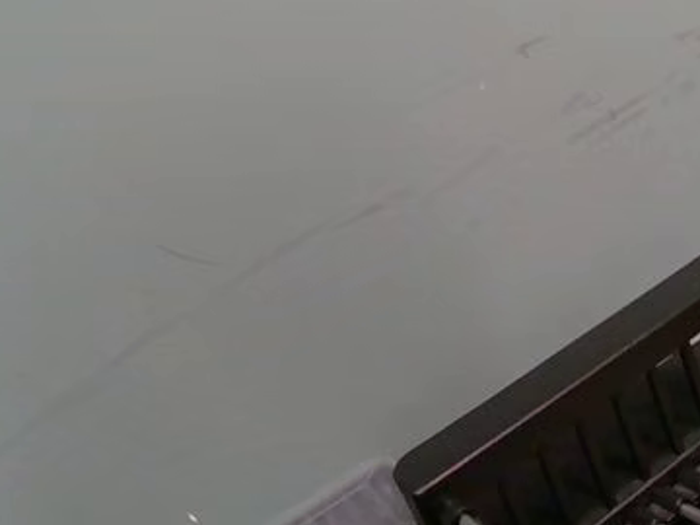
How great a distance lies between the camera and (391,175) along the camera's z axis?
417mm

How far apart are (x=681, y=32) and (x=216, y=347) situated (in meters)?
0.340

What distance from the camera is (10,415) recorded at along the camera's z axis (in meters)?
0.392

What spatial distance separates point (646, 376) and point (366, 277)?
0.155 meters

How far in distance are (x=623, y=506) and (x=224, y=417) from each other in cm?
20.8

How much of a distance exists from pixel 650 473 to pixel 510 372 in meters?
0.117

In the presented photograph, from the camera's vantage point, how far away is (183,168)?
0.384 metres

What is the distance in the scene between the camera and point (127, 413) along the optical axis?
0.407m

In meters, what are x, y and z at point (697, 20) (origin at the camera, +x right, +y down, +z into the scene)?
(0.221, -0.154, 0.465)

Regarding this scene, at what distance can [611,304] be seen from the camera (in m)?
0.492

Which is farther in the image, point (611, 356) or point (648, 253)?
point (648, 253)

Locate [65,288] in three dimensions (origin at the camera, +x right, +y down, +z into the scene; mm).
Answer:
(-136, 12, 383)

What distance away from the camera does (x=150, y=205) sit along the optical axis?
0.384 meters

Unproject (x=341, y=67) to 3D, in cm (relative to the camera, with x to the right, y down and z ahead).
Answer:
(-0.4, -10.1, 39.4)

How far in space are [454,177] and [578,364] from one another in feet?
0.407

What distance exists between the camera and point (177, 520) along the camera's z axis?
43.0 cm

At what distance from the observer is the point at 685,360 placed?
387mm

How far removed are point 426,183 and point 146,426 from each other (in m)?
0.195

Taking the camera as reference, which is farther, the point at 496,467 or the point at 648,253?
the point at 648,253

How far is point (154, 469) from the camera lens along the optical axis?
0.418 metres
